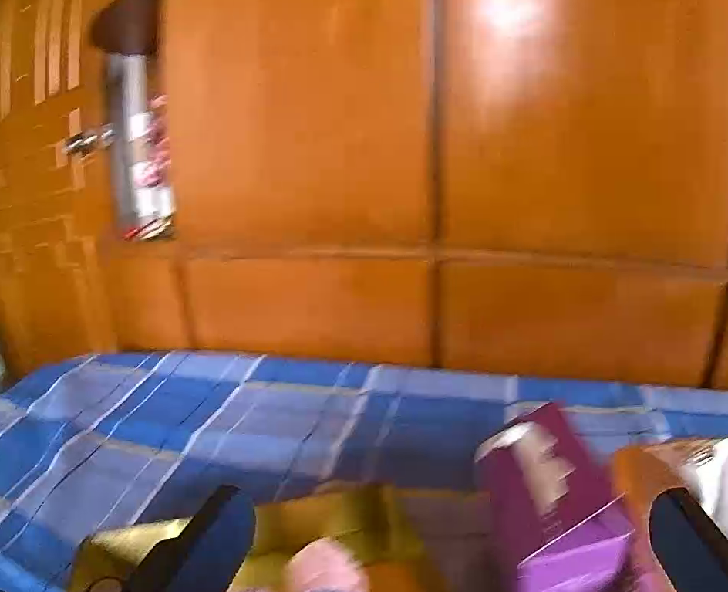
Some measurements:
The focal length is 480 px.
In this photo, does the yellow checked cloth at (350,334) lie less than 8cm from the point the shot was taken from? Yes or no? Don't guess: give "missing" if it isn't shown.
missing
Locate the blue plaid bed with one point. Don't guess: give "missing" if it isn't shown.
(162,419)
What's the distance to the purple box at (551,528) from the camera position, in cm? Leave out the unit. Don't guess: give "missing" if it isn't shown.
19.5
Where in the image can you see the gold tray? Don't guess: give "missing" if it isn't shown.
(377,519)
